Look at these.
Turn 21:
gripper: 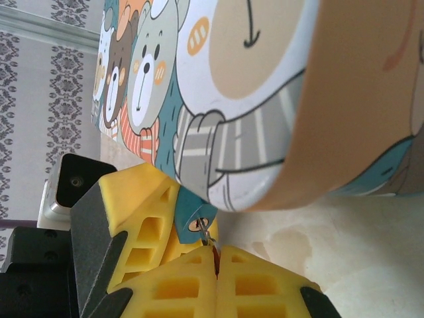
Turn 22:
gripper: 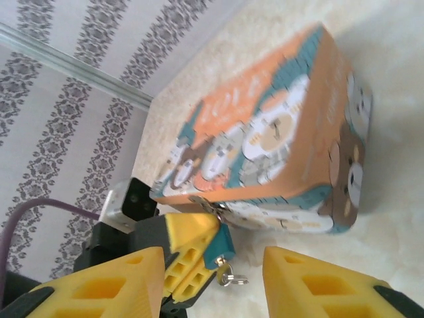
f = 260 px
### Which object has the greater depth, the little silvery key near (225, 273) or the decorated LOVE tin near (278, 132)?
the little silvery key

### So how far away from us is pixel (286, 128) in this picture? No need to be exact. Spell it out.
one hundred forty-five millimetres

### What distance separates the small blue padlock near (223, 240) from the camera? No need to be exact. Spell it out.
one hundred eighty-four millimetres

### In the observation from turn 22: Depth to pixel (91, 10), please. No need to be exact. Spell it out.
five hundred eighty-seven millimetres

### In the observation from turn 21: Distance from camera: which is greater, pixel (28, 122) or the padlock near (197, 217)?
pixel (28, 122)

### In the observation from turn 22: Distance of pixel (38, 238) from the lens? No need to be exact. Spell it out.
six hundred twenty-two millimetres

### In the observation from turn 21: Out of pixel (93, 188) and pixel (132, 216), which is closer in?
pixel (132, 216)

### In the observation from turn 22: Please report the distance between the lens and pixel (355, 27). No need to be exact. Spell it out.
two hundred forty-two millimetres

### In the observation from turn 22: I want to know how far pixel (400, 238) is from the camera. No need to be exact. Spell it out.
one hundred fifty-eight millimetres

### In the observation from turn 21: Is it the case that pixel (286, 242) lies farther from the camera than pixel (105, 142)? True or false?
false

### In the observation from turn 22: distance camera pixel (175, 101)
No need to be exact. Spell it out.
six hundred eight millimetres

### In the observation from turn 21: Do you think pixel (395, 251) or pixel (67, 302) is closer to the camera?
pixel (395, 251)

